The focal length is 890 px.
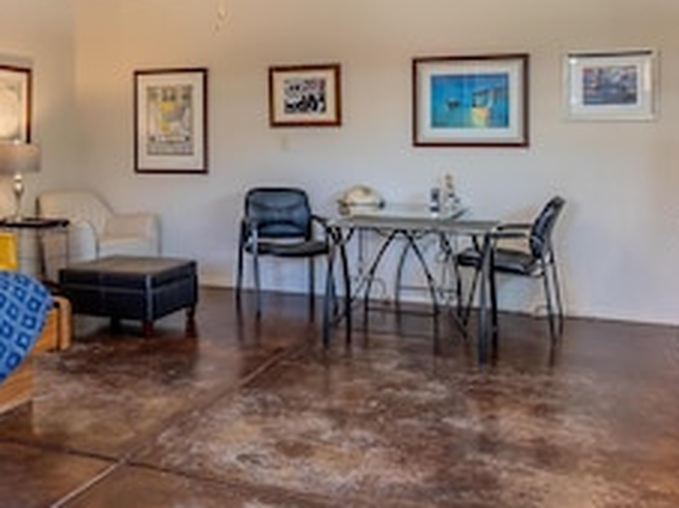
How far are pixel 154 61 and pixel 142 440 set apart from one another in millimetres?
4721

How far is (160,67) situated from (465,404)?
4462mm

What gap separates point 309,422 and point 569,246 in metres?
3.34

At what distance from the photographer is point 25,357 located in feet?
13.0

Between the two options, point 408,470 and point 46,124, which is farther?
point 46,124

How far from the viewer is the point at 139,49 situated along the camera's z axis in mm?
7660

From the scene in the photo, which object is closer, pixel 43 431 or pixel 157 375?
pixel 43 431

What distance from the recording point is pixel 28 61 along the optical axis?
23.1 ft

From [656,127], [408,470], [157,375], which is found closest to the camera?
[408,470]

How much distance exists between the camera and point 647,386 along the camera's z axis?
4.98m

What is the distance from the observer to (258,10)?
24.1 ft

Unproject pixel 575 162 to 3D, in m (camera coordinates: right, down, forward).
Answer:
(1.61, -0.66, 6.80)

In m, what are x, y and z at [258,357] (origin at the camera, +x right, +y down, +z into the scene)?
(-0.51, 0.61, 5.29)

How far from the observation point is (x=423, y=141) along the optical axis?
709 cm

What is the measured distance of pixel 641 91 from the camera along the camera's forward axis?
6.62 metres

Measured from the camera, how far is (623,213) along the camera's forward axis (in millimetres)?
6715

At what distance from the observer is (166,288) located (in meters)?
5.84

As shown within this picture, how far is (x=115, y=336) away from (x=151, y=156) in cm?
250

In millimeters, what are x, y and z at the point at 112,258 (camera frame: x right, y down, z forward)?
(-1671, 33, 6284)

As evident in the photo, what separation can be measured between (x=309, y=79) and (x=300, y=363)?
2.93 m

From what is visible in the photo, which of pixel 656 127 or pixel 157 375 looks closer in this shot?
pixel 157 375

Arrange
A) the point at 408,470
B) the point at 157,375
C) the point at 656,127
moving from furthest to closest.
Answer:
the point at 656,127, the point at 157,375, the point at 408,470

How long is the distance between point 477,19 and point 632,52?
1073 millimetres
